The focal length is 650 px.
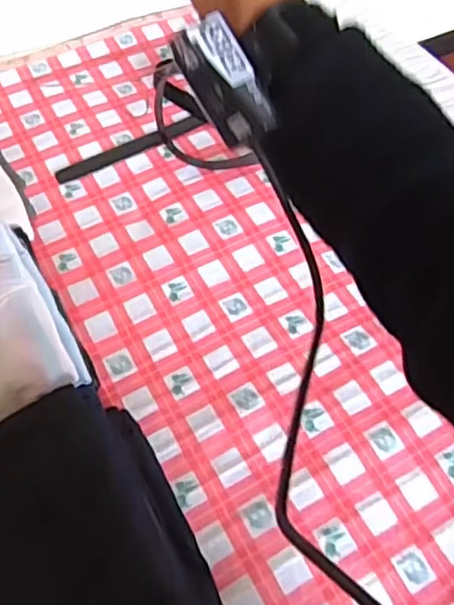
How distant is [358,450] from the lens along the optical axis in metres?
0.94

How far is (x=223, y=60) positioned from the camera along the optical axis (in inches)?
12.76

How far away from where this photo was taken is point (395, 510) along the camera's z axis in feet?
3.01

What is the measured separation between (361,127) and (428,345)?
110mm

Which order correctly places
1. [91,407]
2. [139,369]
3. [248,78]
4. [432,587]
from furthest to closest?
1. [139,369]
2. [432,587]
3. [91,407]
4. [248,78]

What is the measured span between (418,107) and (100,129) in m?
0.93

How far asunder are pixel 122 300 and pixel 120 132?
35.7 centimetres

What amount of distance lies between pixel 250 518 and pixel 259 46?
681 millimetres

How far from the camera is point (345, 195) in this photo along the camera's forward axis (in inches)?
13.52

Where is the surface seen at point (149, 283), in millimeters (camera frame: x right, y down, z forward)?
(-124, -33, 1039)

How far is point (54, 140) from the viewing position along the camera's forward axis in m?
1.16

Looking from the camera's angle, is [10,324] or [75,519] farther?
[10,324]

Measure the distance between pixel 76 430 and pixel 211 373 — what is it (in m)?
0.30

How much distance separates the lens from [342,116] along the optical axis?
0.33 meters

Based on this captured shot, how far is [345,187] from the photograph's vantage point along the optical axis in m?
0.34

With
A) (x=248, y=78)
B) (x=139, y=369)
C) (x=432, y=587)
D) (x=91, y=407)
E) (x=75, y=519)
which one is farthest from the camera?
(x=139, y=369)

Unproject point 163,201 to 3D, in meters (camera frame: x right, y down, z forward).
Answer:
(-0.110, -0.178, 1.123)

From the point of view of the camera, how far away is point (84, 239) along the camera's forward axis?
1.07 m

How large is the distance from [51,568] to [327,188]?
1.608 feet

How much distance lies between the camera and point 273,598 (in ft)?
2.78

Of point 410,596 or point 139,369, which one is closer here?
point 410,596

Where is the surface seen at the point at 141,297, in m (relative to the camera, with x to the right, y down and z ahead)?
(-0.134, -0.011, 1.030)

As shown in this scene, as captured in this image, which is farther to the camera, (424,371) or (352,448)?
(352,448)
